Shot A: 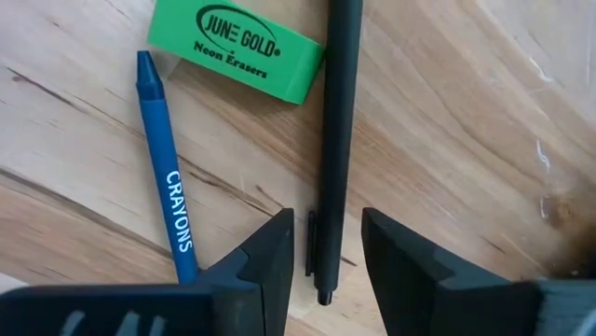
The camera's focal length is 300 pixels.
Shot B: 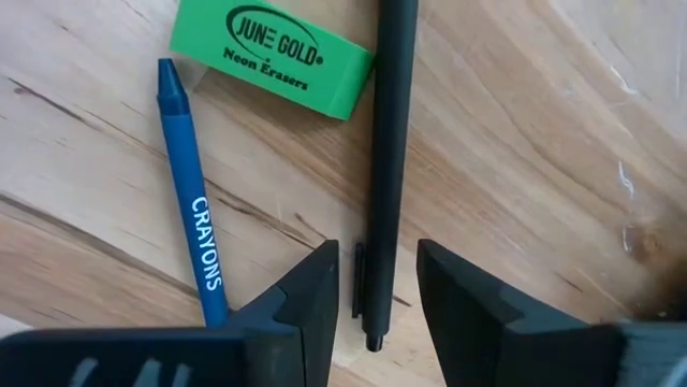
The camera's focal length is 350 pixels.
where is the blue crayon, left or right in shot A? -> left
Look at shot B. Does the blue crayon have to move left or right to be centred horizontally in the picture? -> right
